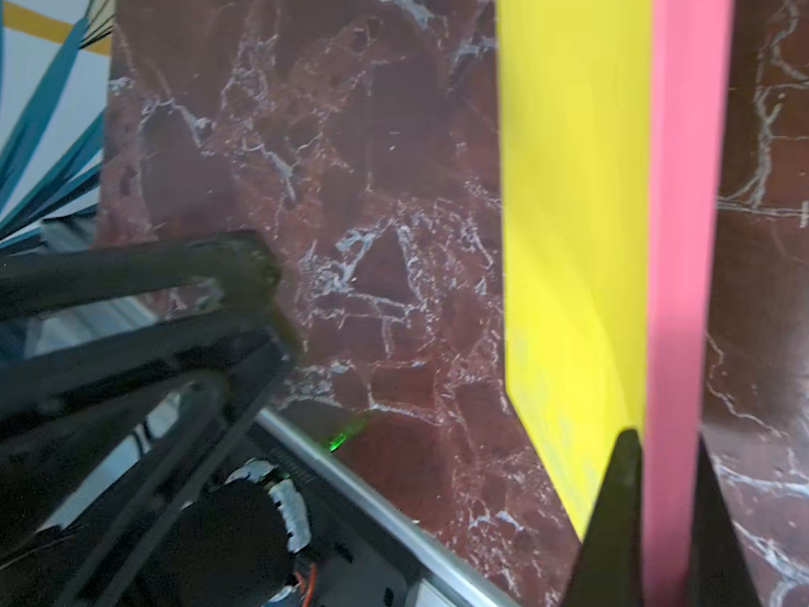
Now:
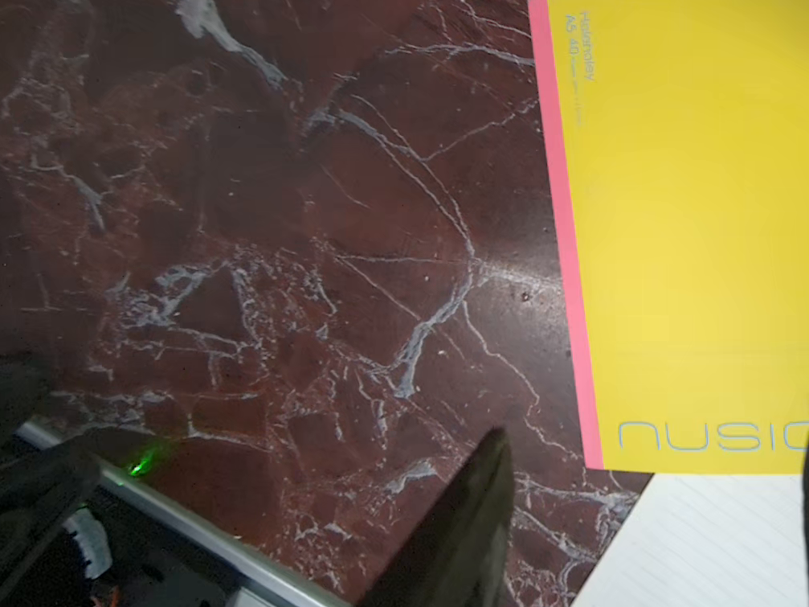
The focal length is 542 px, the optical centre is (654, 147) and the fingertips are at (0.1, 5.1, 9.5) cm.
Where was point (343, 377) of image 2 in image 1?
[503, 338]
